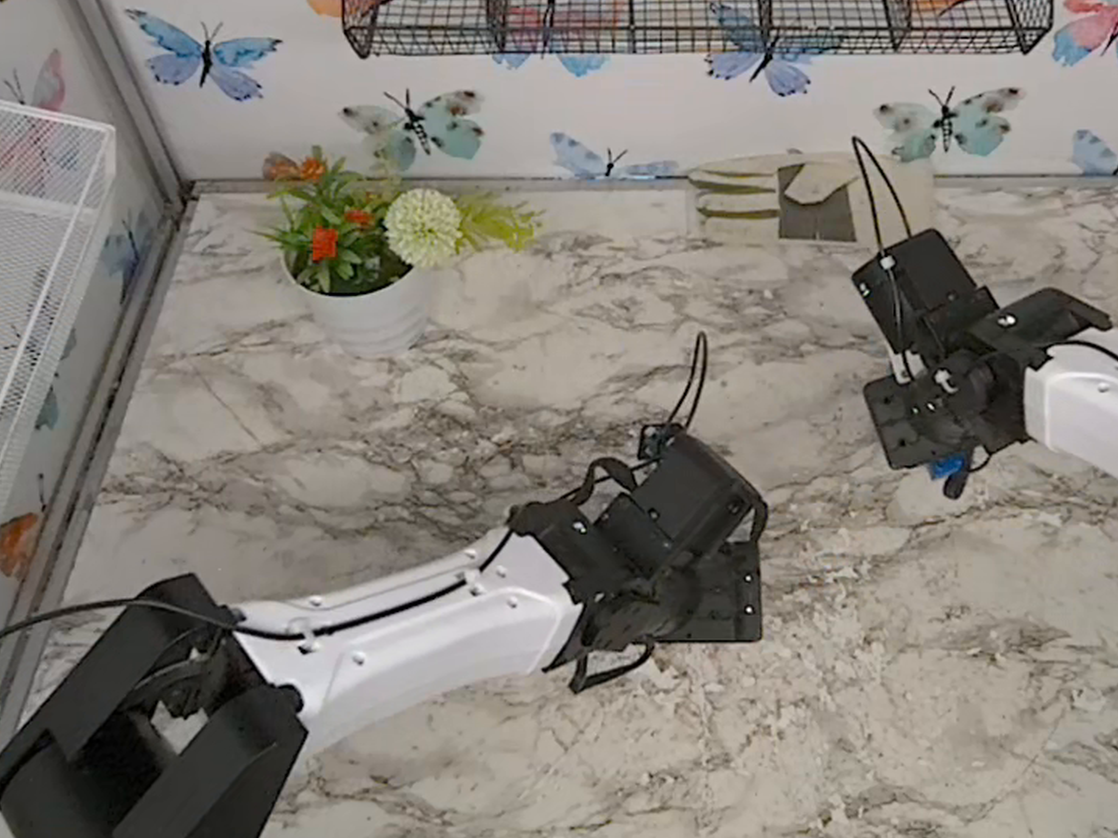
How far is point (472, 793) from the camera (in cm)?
84.9
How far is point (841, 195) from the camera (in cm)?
122.9
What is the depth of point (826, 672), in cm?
90.6
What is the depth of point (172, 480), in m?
1.02
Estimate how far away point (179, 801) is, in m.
0.43
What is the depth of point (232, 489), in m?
1.01
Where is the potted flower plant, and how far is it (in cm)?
(335, 231), 97.7 cm
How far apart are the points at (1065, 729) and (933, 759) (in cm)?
10.5
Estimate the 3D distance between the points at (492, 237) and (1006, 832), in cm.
61.8
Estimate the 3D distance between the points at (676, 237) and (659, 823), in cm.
56.1
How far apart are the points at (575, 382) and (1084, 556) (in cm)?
46.6
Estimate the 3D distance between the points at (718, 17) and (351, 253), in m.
0.41
